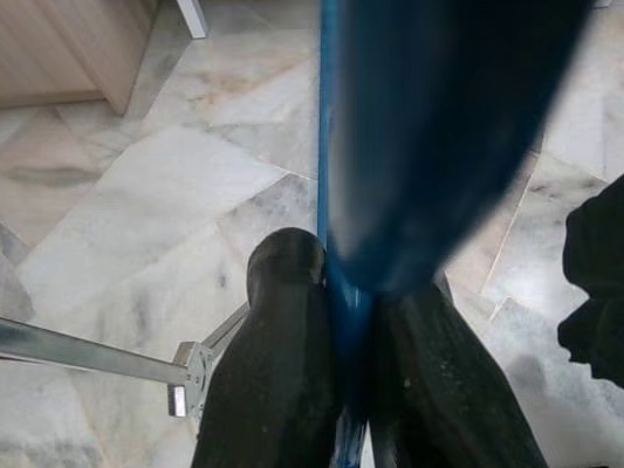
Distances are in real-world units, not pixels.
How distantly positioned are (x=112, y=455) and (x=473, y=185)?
2.886 feet

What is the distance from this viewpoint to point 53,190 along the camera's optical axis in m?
1.044

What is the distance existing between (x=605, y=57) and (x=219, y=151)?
88.5cm

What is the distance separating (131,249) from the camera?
3.122 ft

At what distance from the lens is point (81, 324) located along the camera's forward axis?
2.912 ft

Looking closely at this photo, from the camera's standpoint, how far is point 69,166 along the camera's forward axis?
3.513ft

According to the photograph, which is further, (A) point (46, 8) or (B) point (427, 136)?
(A) point (46, 8)

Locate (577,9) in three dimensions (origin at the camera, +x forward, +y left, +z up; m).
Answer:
(0.054, -0.031, 0.026)

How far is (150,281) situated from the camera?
2.996ft

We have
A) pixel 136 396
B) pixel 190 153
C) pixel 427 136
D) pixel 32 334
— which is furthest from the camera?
pixel 190 153

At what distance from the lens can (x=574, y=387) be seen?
73.8 centimetres

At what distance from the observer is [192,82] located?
1.149 m

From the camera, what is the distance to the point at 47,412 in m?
0.821

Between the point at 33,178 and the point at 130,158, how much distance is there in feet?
0.764

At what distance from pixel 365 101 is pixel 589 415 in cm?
83.3

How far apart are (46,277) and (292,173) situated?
54.8 cm

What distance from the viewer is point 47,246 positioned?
0.976 metres

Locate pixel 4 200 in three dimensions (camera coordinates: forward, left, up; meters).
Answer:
(1.047, 0.700, 0.076)

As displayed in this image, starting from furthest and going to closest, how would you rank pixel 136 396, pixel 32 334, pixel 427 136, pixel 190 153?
pixel 190 153, pixel 136 396, pixel 32 334, pixel 427 136

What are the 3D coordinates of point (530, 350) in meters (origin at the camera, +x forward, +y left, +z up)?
(0.773, -0.363, -0.194)

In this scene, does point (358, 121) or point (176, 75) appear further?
point (176, 75)

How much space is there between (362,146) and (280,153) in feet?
3.178

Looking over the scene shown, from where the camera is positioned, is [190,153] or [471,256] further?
[190,153]
